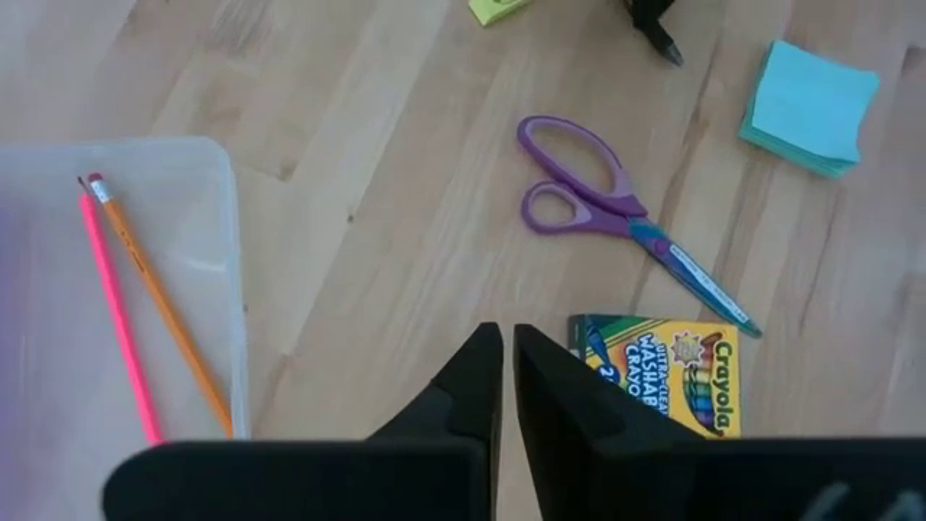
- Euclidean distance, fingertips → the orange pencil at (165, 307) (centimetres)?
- around 24.6 centimetres
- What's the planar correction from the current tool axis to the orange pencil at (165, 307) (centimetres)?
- 18.6 centimetres to the left, 6.0 centimetres down
